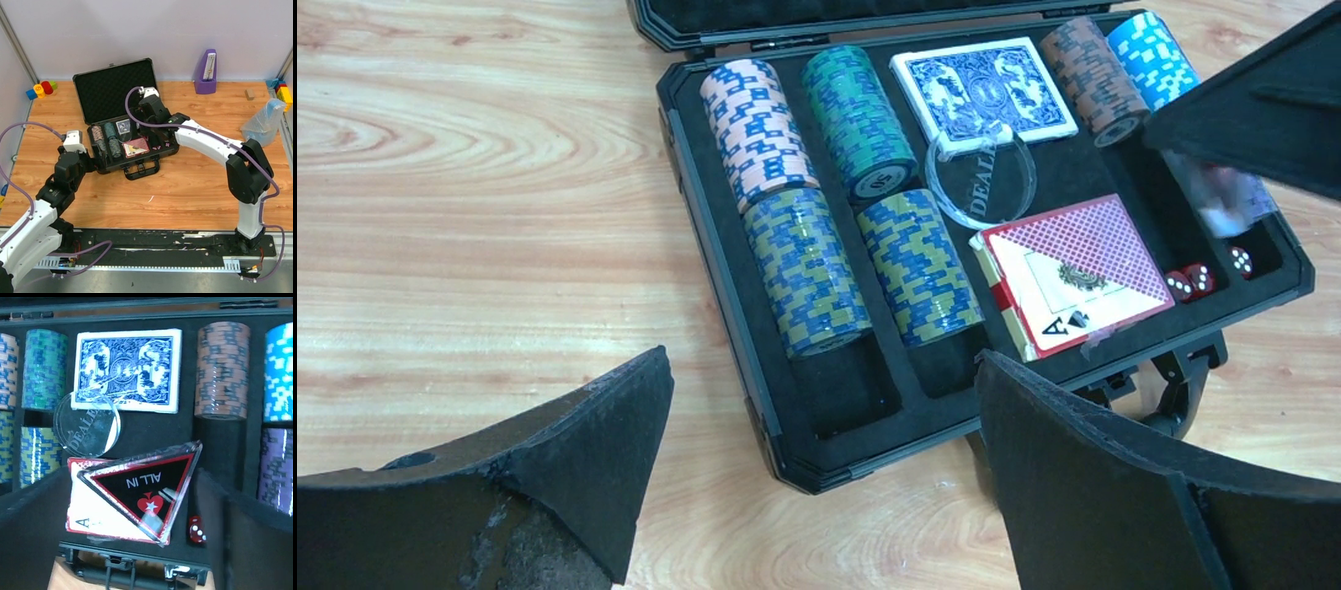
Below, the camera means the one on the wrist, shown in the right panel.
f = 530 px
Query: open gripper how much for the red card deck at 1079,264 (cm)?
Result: 6.3 cm or so.
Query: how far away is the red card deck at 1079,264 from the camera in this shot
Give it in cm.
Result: It's 25.9 cm away.
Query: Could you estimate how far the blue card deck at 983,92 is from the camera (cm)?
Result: I'd estimate 28.4 cm.
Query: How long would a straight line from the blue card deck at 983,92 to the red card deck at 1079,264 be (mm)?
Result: Around 105 mm.
